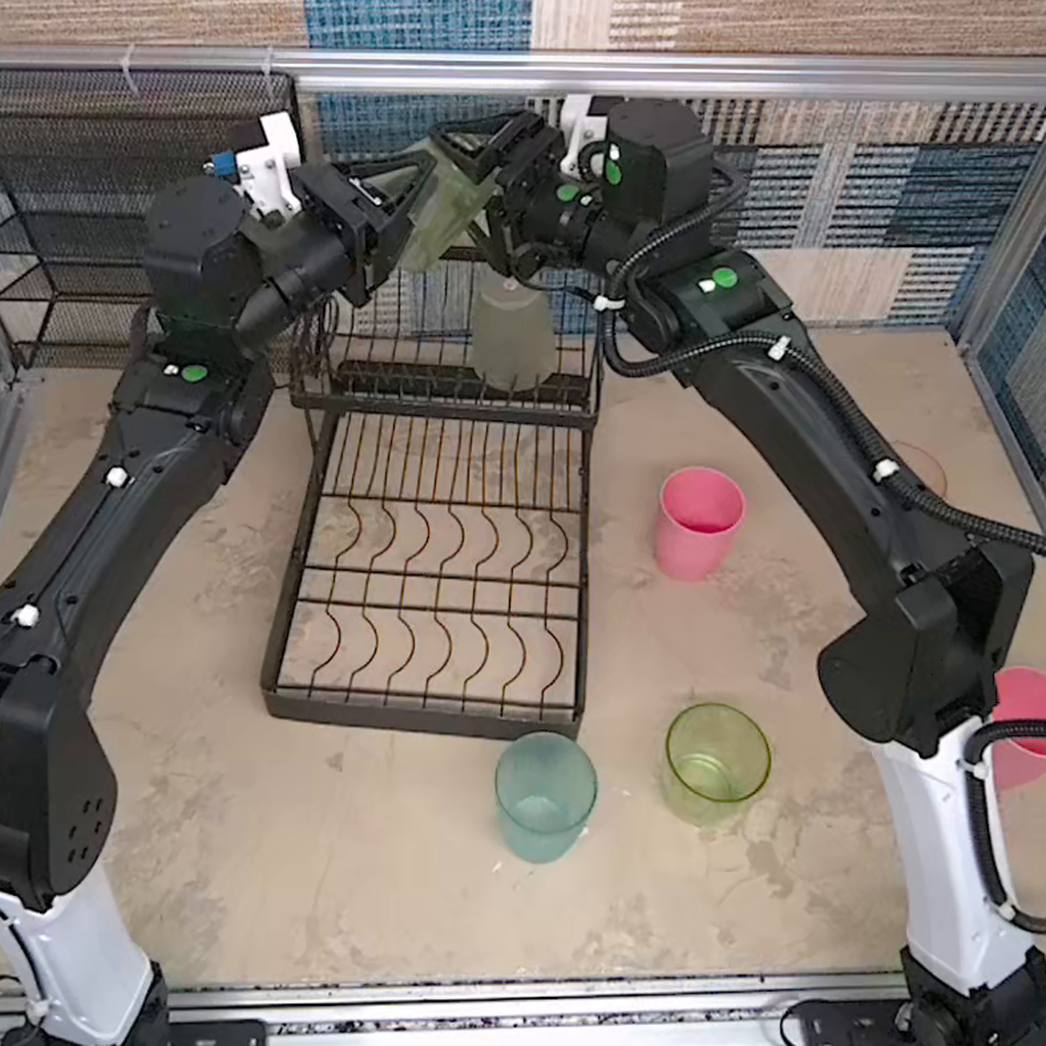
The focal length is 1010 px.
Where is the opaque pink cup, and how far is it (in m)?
(697, 529), 0.934 m
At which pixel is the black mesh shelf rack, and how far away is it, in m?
(35, 185), 1.085 m
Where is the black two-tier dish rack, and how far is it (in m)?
(436, 558), 1.015 m
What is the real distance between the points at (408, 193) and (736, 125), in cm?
51.9
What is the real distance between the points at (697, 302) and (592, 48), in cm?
46.7
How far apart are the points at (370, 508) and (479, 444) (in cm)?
14.0
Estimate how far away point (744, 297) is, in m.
0.631
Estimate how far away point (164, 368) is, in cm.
62.4
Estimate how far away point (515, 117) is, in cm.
71.7
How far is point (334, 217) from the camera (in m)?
0.656
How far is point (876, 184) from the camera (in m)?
1.119
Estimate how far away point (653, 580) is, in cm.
102.9
